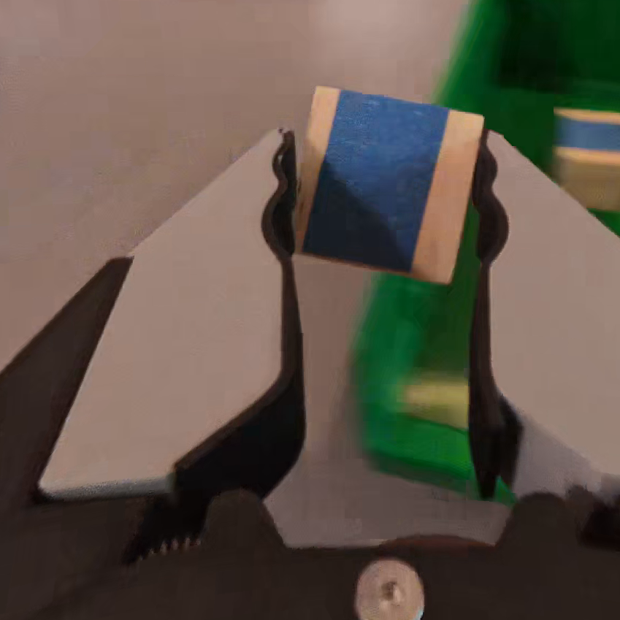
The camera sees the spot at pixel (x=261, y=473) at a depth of 7.9 centimetres.
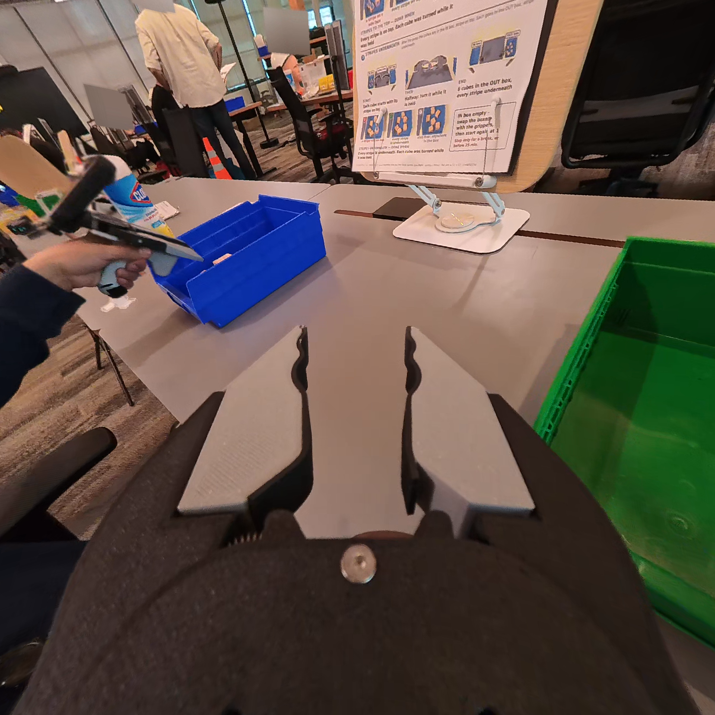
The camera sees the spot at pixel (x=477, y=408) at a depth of 8.7 centimetres.
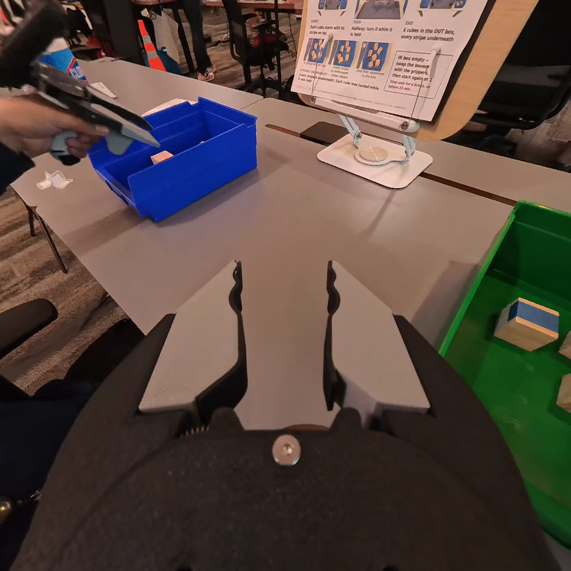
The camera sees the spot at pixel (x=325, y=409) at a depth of 26.5 centimetres.
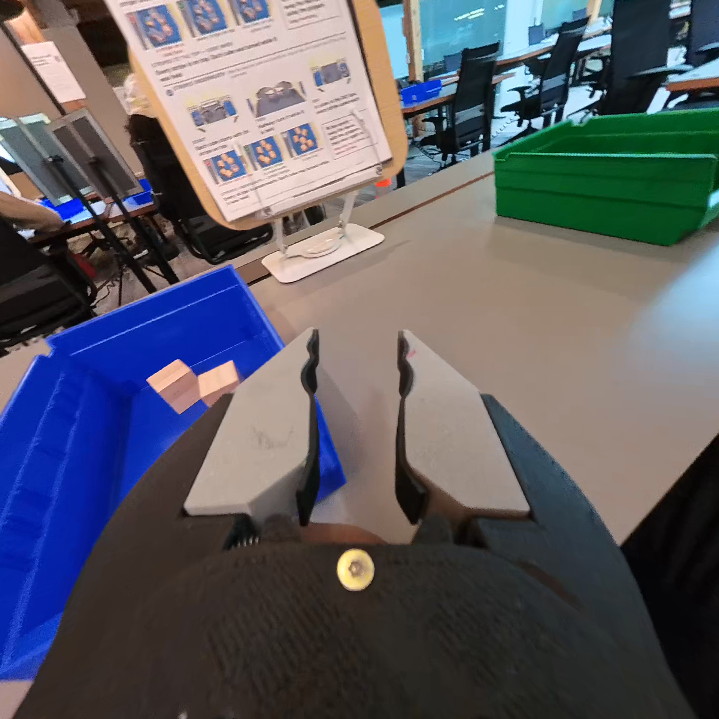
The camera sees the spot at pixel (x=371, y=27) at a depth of 43.1 centimetres.
